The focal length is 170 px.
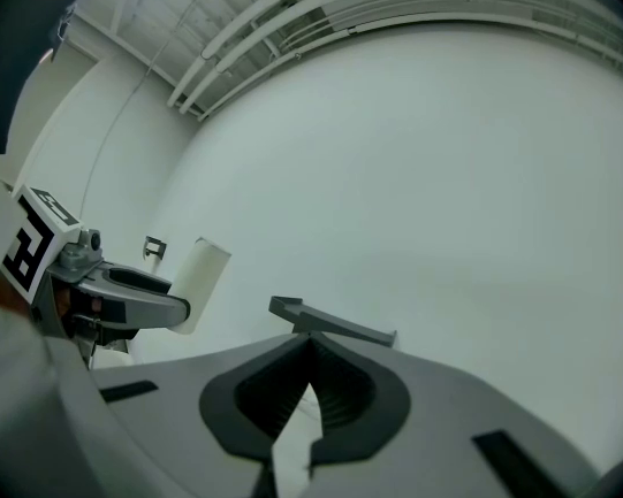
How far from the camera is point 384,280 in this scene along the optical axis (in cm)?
26.2

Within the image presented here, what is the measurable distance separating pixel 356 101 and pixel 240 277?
23.96 inches

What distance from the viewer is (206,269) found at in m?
0.156

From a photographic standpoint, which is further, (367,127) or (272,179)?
(272,179)

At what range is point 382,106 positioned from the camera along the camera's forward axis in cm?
36.6

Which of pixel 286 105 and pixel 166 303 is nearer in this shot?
pixel 166 303

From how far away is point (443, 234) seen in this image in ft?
0.768

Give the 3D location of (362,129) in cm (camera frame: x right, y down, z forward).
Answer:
(12.8, -29.9, 37.4)

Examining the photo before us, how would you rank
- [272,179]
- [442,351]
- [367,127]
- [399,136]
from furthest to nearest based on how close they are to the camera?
[272,179] > [367,127] > [399,136] > [442,351]

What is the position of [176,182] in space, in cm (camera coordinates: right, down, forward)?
(-116.7, -57.7, 121.6)

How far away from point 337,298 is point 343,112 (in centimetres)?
51.2

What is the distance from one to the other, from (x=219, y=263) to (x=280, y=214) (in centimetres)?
27.1

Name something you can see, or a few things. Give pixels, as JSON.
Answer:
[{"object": "holder", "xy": [329, 320]}]

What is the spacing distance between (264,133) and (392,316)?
0.756 meters

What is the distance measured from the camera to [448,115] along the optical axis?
0.893 ft

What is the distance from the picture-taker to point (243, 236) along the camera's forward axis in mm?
461

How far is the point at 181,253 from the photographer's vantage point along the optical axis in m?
0.677

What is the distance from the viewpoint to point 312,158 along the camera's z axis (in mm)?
423
